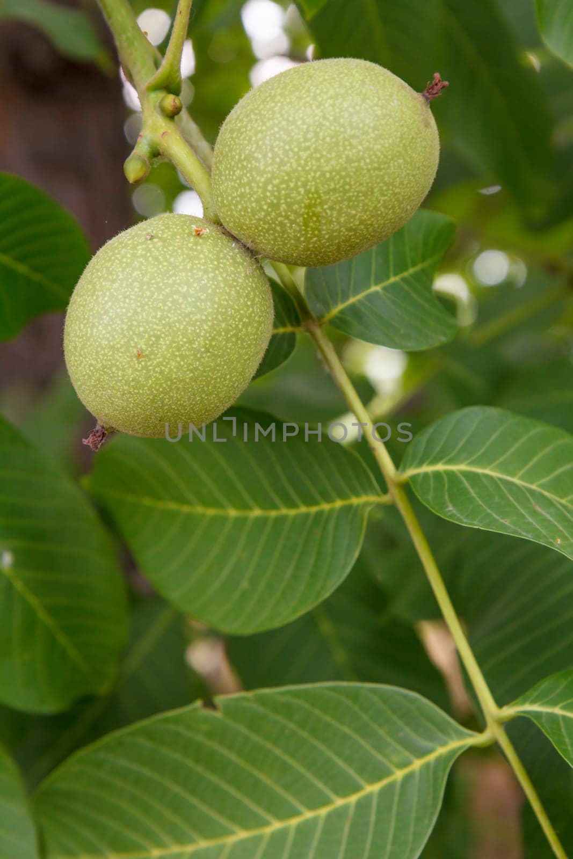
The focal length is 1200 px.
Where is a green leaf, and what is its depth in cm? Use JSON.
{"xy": [239, 518], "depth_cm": 27.1}
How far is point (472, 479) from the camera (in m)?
0.25
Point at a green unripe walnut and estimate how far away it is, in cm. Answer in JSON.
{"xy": [325, 161], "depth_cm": 22.2}
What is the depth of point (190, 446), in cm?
27.8
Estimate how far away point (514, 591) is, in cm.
28.3
